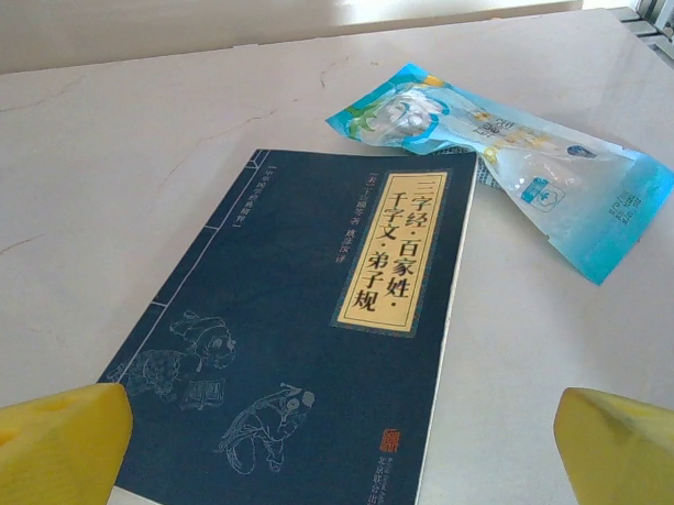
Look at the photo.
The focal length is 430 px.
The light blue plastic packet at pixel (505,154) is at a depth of twenty-two centimetres.
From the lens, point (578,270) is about nineteen centimetres away.
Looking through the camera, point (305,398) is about fifteen centimetres away.
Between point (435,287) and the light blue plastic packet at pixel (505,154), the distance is ten centimetres.
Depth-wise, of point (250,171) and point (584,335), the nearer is point (584,335).
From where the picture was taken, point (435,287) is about seventeen centimetres away.
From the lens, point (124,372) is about seventeen centimetres away.
